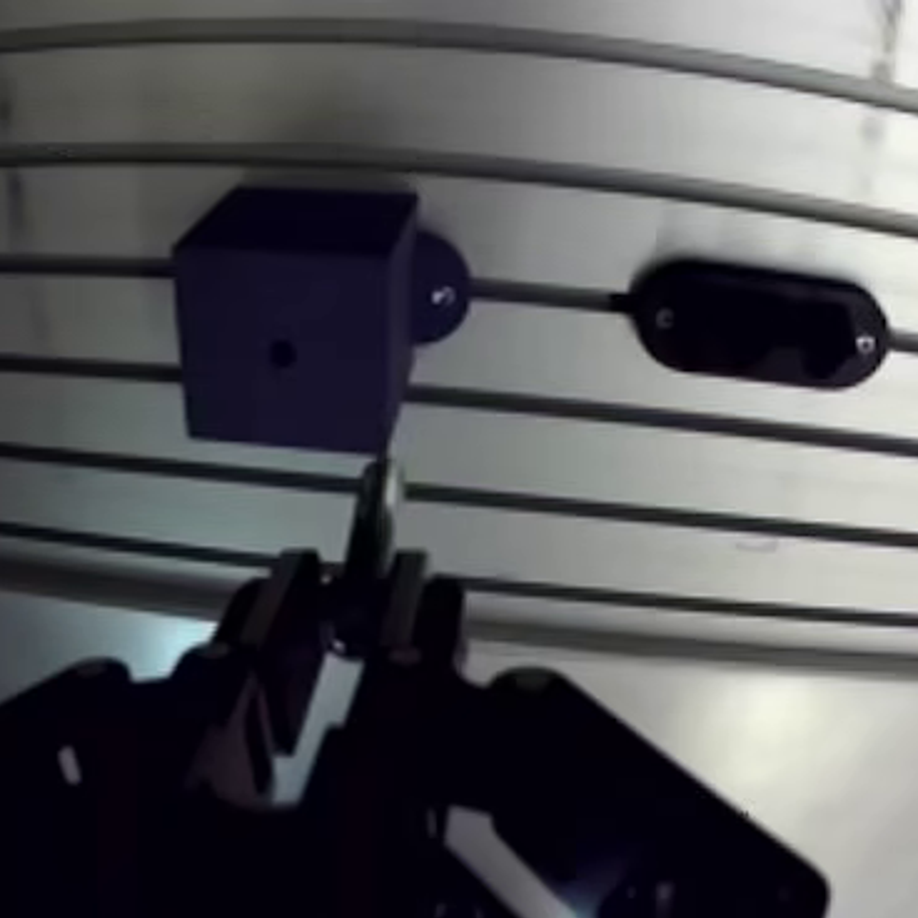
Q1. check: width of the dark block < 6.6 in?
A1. yes

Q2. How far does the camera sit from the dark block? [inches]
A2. 11.6

